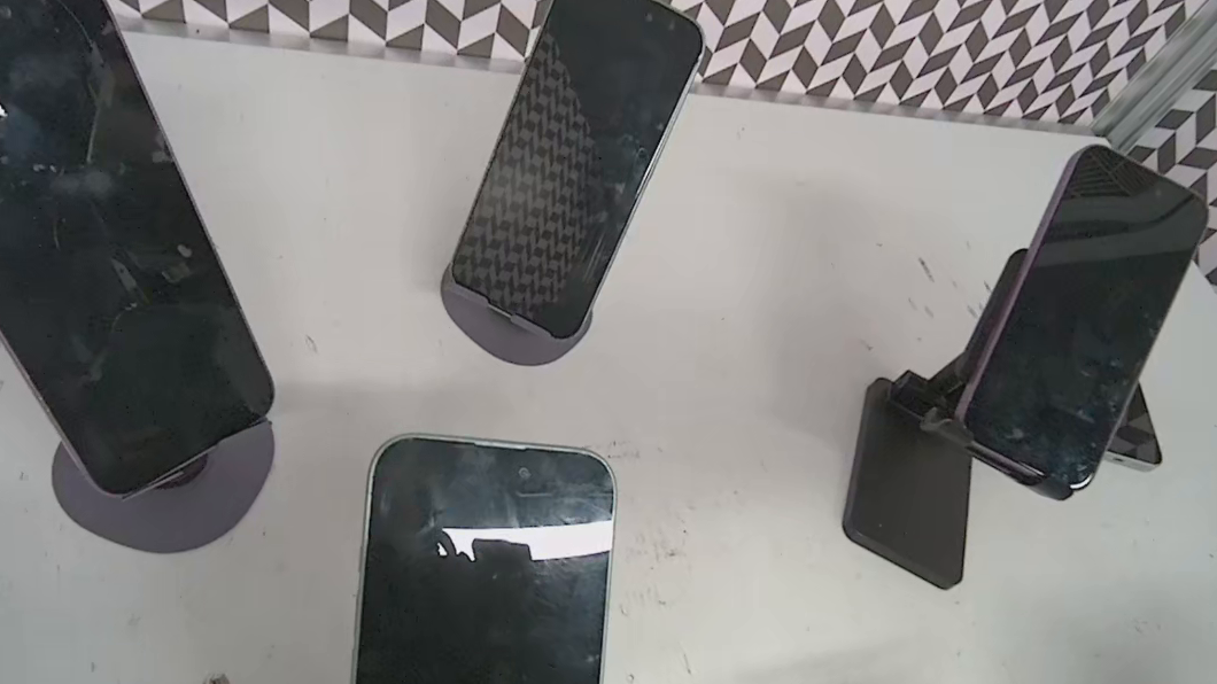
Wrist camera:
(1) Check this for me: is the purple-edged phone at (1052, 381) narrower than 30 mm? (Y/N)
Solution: N
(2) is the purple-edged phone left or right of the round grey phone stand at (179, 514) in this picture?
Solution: right
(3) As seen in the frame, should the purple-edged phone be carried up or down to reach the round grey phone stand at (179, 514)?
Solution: down
